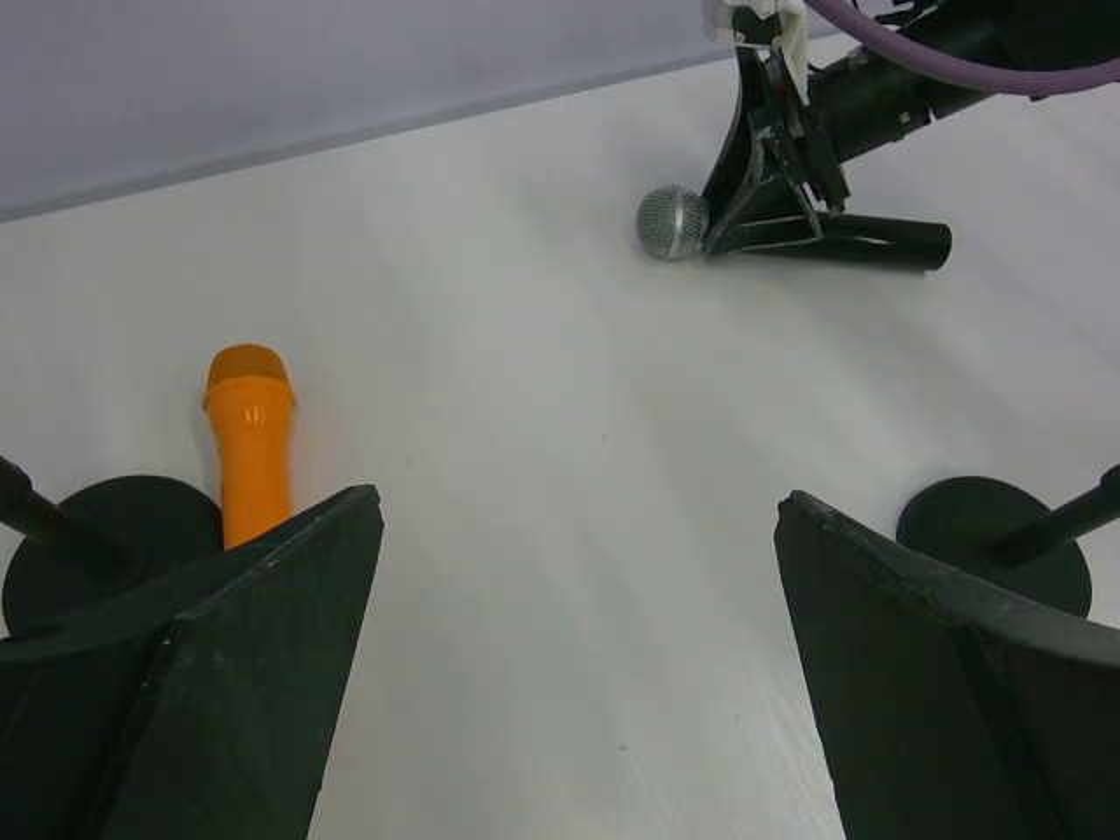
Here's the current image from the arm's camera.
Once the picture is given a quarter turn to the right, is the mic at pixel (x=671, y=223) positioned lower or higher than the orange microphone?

lower

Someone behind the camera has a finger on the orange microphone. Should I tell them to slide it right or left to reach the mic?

right

